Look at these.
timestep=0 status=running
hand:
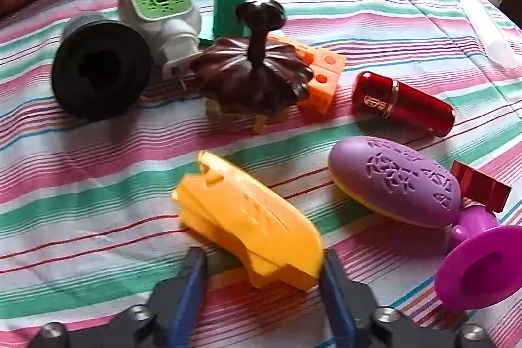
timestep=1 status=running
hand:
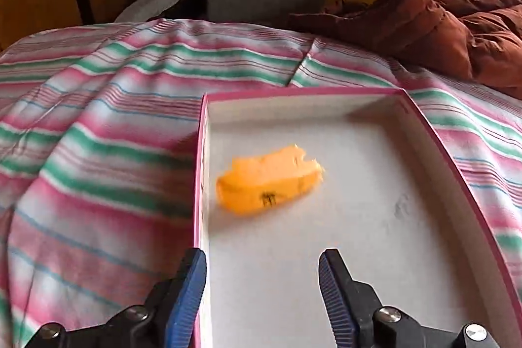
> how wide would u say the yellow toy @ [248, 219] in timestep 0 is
approx. 2.9 cm
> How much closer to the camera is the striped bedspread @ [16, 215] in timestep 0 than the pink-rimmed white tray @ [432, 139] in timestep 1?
10.2 cm
